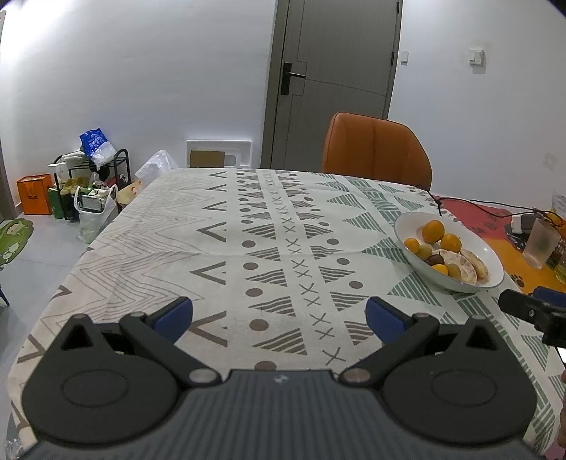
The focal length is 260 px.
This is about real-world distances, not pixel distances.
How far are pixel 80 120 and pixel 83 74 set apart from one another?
37.3 centimetres

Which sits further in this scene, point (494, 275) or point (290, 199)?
point (290, 199)

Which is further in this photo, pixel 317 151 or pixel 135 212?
pixel 317 151

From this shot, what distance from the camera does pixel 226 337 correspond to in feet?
0.754

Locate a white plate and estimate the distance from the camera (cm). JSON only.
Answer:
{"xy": [403, 226], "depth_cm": 39.8}

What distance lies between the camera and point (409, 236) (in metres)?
0.400

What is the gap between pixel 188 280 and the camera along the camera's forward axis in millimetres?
287

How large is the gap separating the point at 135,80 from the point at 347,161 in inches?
62.28

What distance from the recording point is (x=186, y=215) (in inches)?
16.19

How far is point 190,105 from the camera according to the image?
5.100ft

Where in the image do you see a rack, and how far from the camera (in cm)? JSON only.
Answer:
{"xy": [128, 167], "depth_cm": 167.3}

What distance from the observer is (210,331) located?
0.232m

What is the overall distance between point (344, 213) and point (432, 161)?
3.764 feet

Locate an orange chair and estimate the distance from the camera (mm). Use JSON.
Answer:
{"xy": [375, 152], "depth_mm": 920}

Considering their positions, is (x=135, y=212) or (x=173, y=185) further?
(x=173, y=185)

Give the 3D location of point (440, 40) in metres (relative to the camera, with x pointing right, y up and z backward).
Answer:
(0.909, 1.113, -0.965)

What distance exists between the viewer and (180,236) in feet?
1.173

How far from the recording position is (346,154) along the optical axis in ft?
2.776

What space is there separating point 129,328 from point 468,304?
0.384 m

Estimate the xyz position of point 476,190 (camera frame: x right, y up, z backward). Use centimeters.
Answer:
(89.4, 20.9, -94.8)
